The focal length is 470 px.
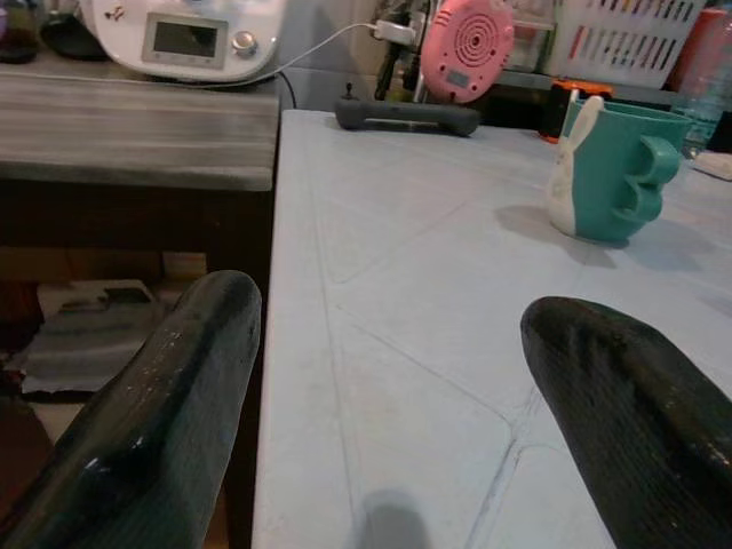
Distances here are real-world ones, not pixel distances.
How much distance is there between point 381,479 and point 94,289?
3.066 feet

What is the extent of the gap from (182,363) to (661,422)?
0.219 ft

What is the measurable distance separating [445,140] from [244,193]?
31.0 centimetres

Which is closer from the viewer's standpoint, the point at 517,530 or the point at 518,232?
the point at 517,530

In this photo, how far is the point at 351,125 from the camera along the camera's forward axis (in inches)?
23.42

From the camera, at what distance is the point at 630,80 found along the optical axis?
0.758 m

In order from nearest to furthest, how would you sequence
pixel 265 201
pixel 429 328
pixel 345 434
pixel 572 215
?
pixel 345 434 < pixel 429 328 < pixel 572 215 < pixel 265 201

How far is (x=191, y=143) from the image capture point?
449 mm

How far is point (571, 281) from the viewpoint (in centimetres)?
28.7

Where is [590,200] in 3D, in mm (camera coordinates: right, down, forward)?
(156, -51, 329)

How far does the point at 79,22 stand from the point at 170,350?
1.002 meters

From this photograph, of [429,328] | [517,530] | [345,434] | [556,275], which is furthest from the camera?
[556,275]

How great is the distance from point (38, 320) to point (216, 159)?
33.00 inches

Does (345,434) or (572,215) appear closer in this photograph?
(345,434)

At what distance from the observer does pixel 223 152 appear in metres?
0.435

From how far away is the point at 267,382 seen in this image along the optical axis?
0.595ft

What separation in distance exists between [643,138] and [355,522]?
0.283 m

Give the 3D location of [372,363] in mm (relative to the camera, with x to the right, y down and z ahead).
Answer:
(1, 39, 196)

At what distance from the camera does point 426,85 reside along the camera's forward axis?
0.681 meters

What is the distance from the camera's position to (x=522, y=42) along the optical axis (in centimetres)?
72.1

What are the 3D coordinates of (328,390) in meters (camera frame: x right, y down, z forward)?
(-0.016, 0.046, 0.180)

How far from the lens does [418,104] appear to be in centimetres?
61.2

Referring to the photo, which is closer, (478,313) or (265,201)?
(478,313)
